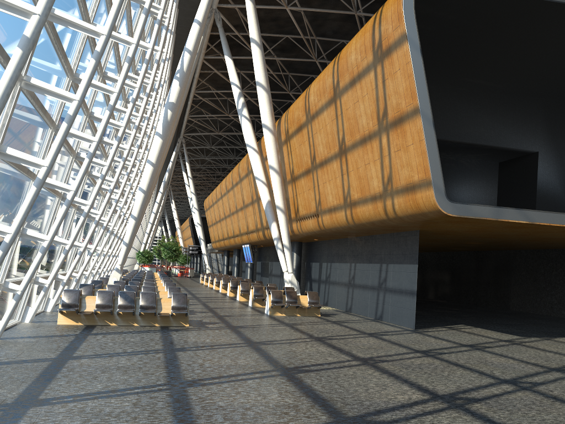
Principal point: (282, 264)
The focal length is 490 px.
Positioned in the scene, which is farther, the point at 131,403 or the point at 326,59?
the point at 326,59

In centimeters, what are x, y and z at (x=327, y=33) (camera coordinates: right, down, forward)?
(308, -1580, 3331)

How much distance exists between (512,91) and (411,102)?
940 cm

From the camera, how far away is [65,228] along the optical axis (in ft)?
48.0

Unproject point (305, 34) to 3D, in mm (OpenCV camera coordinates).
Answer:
(1568, -15759, 33301)

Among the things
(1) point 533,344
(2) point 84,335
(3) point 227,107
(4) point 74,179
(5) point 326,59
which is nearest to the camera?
(2) point 84,335

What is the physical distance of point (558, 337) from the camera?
1471 centimetres

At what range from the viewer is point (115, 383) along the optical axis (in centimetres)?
674

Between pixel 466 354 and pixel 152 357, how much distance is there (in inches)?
262

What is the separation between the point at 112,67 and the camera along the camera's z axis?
46.0 feet

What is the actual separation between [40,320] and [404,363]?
9357 millimetres

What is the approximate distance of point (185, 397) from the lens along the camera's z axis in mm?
6222

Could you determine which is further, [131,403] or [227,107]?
[227,107]

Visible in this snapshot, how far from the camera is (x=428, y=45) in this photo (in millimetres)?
13975

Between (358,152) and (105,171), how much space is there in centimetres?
695

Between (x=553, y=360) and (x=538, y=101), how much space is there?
40.3ft

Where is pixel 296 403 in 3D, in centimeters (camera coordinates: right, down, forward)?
(18, 176, 616)

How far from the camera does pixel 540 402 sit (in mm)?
6844

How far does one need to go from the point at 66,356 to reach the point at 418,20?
11434mm

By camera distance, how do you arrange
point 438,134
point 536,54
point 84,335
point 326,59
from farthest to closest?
point 326,59 > point 438,134 > point 536,54 > point 84,335

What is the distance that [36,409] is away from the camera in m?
5.42

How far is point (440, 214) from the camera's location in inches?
437

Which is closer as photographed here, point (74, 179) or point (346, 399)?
point (346, 399)
